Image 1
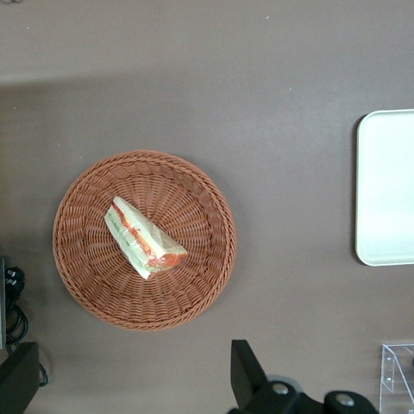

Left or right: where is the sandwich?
left
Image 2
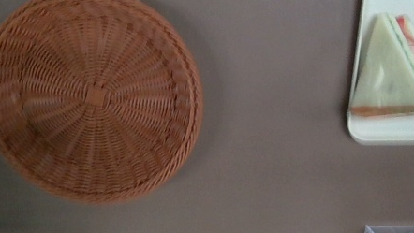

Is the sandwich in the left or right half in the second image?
right
